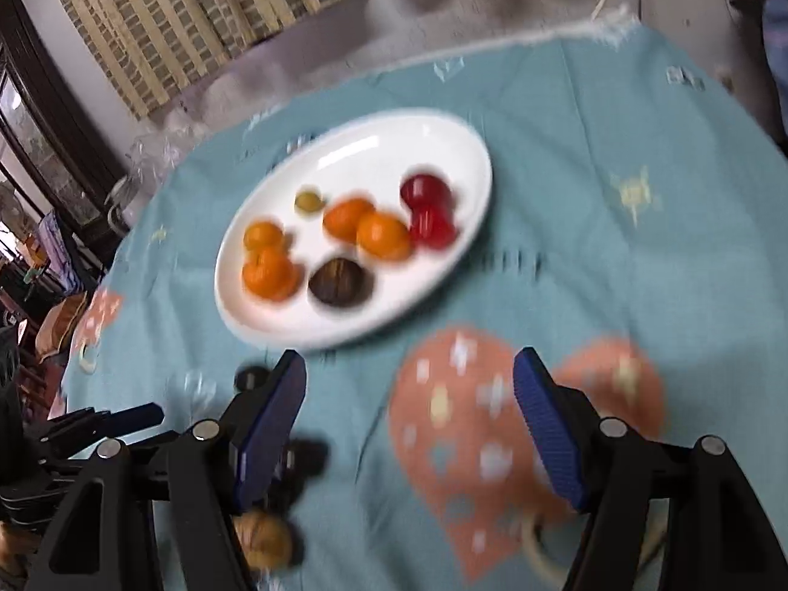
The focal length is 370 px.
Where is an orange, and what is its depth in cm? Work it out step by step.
Pixel: (380, 234)
Opposite edges: (362, 219), (409, 257)
Apparent size = √((409 − 362)² + (257 − 219)²) = 60 px
Physical size ≈ 4.2 cm
Depth = focal length × physical size ÷ apparent size = 370 × 4.2 ÷ 60 = 25.9 cm
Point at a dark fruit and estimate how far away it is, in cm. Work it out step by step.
Pixel: (339, 282)
Opposite edges: (322, 265), (361, 304)
Apparent size = √((361 − 322)² + (304 − 265)²) = 55 px
Physical size ≈ 3.8 cm
Depth = focal length × physical size ÷ apparent size = 370 × 3.8 ÷ 55 = 25.6 cm
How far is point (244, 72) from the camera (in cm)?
98.2
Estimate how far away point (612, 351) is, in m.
0.169
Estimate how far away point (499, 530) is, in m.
0.140
